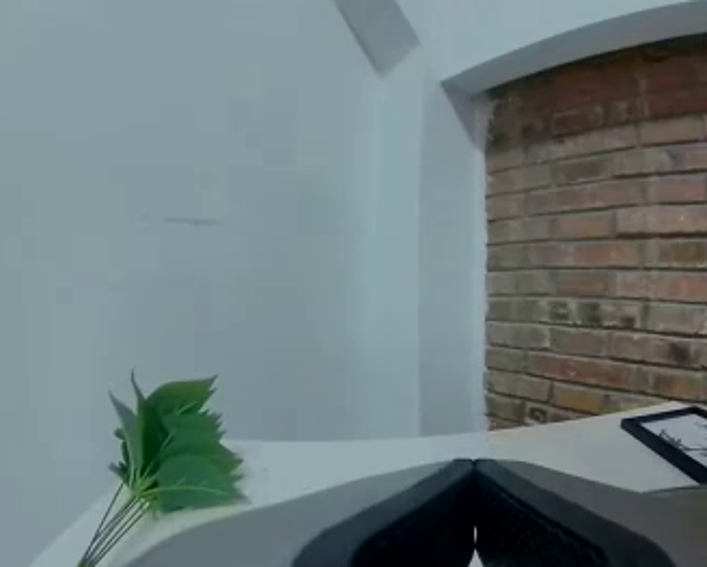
(1) What distance separates pixel column 229, row 399 from the camera?
Options: 22.6in | 39.6in | 69.4in | 12.9in
Solution: 22.6in
(2) For this image, is the camera closer to pixel column 494, row 559 or not, when compared with pixel column 266, row 111?
Options: Yes | No
Solution: Yes
(3) distance camera pixel column 587, row 78
Options: 41.1in | 9.3in | 19.5in | 86.2in
Solution: 19.5in
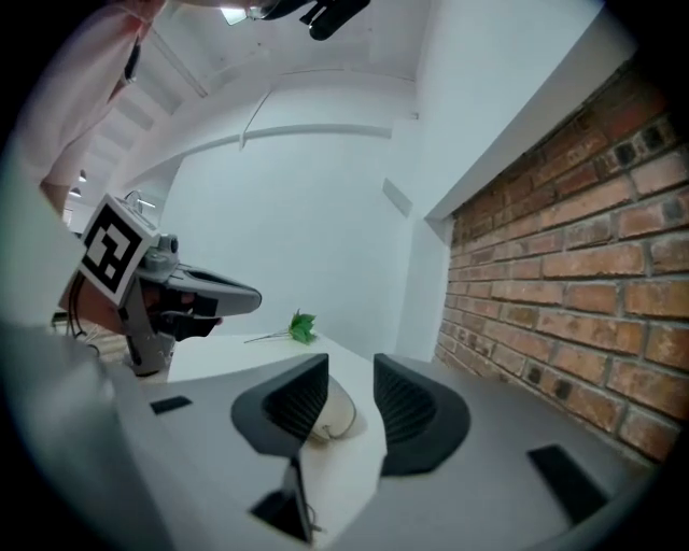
(4) What distance separates pixel column 319, row 240 from the camera?
Options: 61.6in | 37.7in | 163.9in | 100.4in
Solution: 37.7in
(5) For this image, is the camera closer to pixel column 417, row 160 or not, when compared with pixel column 487, row 174?
Options: No | Yes
Solution: No
(6) distance camera pixel column 238, row 287
Options: 3.0in | 6.3in | 1.4in
Solution: 6.3in
